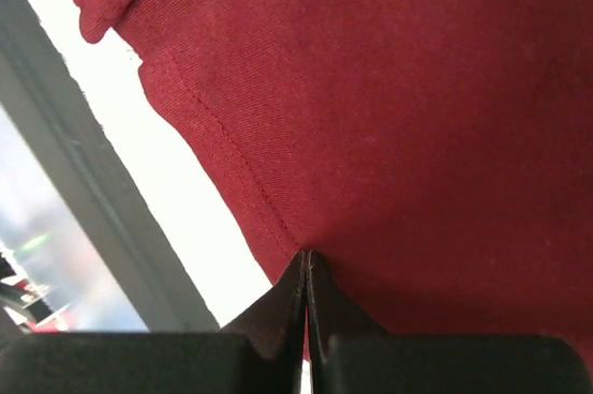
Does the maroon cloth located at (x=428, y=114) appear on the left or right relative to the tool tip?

Right

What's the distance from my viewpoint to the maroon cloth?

About 9.7 cm

